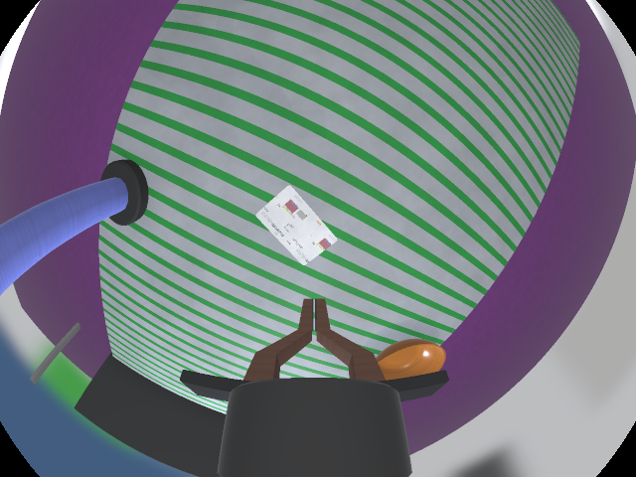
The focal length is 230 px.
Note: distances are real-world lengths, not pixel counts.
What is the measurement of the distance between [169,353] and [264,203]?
37.3cm

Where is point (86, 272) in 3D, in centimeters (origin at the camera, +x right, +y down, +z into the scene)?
(-197.8, 29.3, 121.9)

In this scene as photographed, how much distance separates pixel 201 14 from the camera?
0.508ft

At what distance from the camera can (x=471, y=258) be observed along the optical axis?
28.8 cm

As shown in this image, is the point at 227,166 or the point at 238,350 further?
the point at 238,350

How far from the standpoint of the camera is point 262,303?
0.988 ft

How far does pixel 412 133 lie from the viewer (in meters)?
0.225

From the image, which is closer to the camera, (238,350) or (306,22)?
(306,22)

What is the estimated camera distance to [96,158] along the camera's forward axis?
0.916 metres

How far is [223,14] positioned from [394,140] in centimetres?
26.1

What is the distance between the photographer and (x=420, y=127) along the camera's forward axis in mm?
222

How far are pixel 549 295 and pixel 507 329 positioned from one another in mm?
675

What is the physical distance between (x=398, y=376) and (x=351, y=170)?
37.2 centimetres

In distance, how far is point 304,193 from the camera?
0.814 feet

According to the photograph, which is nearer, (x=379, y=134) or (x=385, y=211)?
(x=379, y=134)

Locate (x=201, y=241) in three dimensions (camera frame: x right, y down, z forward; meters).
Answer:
(-0.149, 0.004, 0.265)

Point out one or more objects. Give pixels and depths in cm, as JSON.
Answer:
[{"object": "card", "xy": [296, 226], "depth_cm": 26.1}, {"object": "bowl", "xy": [410, 359], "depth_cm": 35.7}]

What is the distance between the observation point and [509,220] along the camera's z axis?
266 mm
